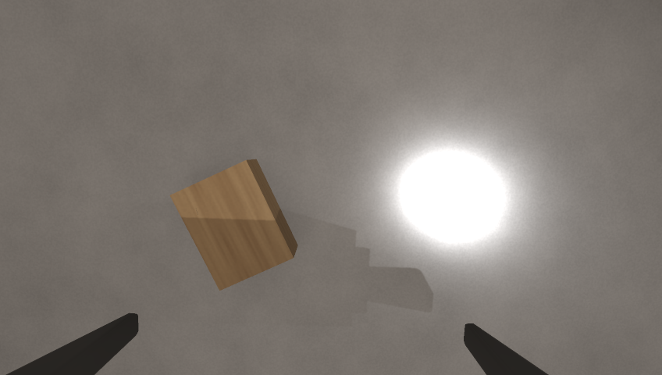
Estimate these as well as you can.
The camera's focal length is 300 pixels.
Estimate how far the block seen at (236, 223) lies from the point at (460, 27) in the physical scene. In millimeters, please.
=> about 103 millimeters
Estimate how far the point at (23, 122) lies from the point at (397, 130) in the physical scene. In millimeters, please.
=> about 136 millimeters
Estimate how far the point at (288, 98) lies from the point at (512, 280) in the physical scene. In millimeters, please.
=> about 111 millimeters
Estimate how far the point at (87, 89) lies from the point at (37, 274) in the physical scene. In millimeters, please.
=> about 74 millimeters
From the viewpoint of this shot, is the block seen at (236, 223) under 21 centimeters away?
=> yes
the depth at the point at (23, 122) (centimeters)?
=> about 11 centimeters
